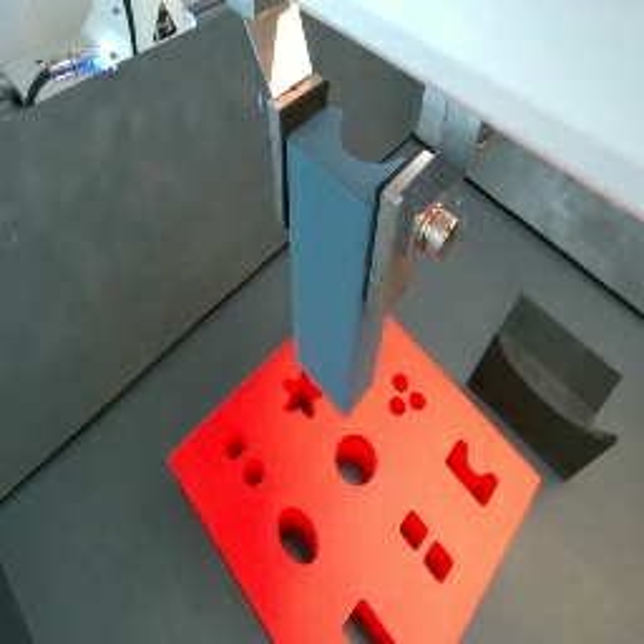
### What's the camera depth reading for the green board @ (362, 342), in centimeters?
I don't see a green board.

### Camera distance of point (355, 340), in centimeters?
15.4 centimetres.

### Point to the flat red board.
(277, 542)

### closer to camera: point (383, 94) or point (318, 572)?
Point (318, 572).

